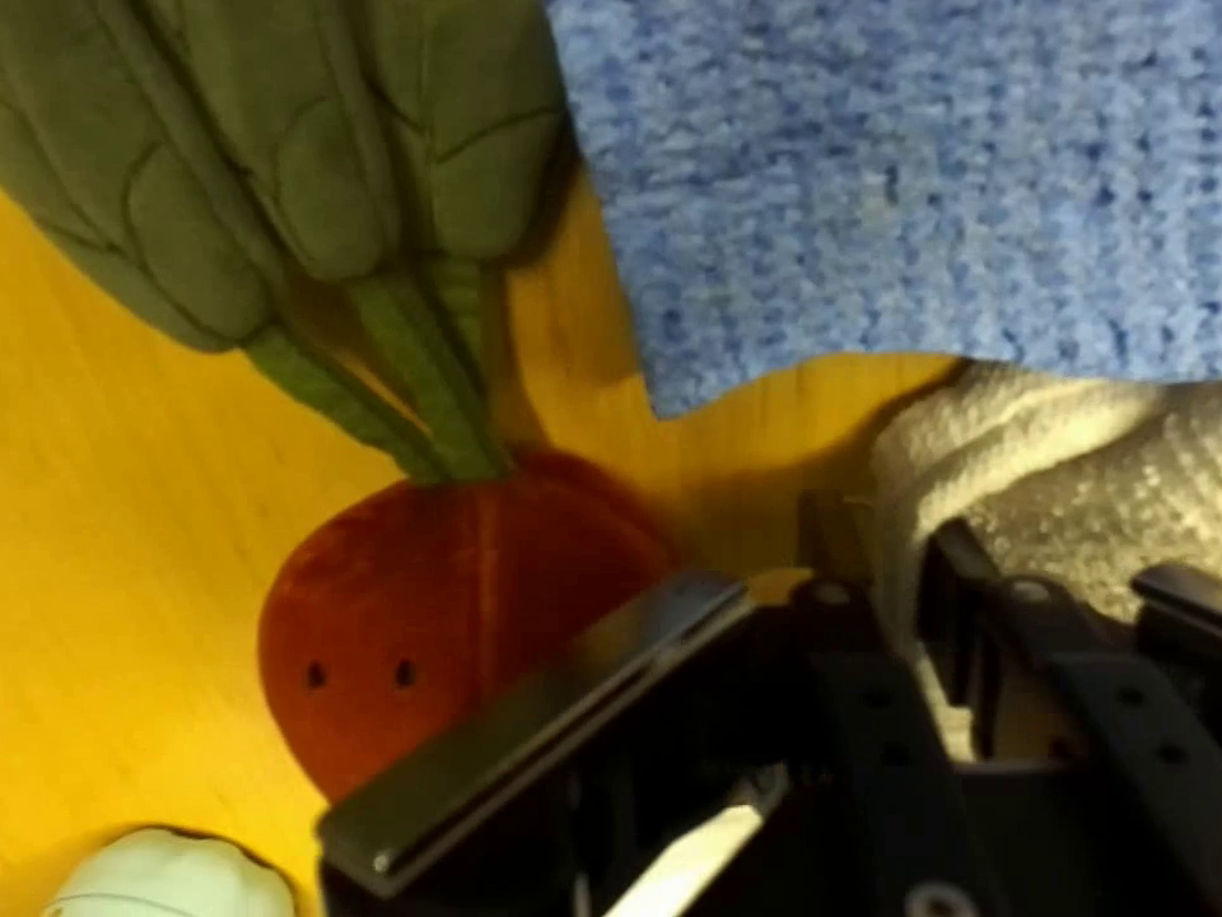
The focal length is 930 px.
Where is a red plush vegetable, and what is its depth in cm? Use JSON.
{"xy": [441, 624], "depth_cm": 14.8}
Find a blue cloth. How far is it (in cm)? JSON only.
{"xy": [1016, 191], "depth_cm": 12.8}
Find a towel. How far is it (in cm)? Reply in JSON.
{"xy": [1206, 510], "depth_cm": 13.9}
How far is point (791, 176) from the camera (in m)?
0.130
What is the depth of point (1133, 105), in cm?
12.0
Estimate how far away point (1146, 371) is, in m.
0.134
